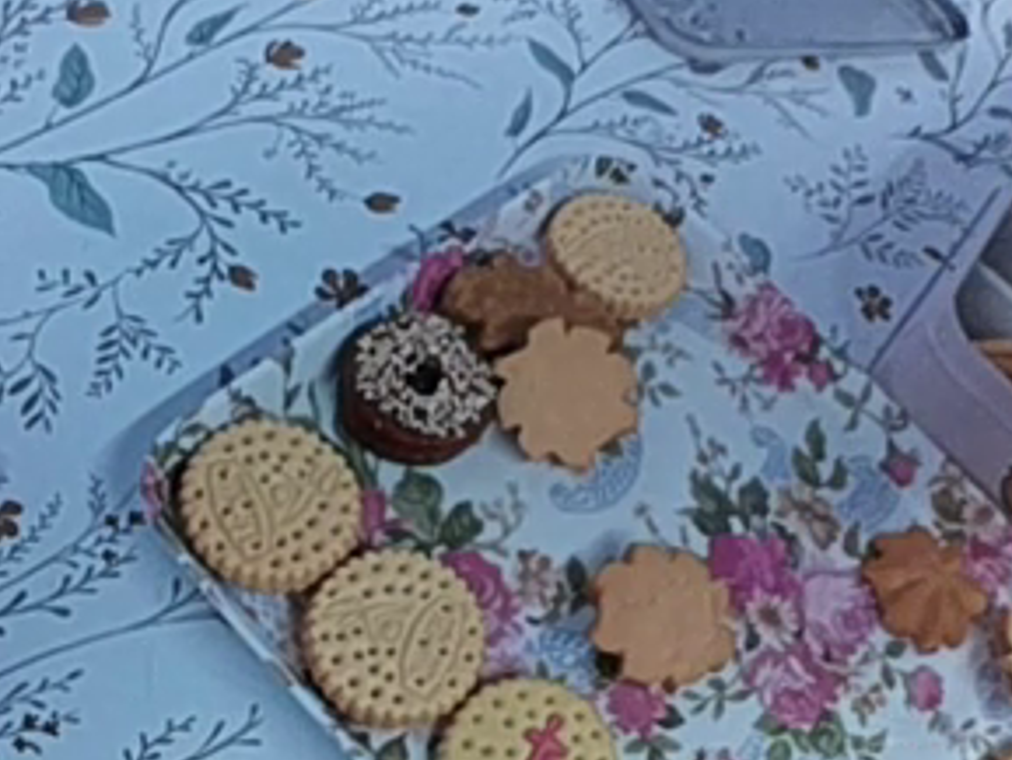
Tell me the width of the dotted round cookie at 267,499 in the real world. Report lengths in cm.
4.7 cm
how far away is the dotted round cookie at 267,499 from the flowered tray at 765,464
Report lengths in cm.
15.9 cm
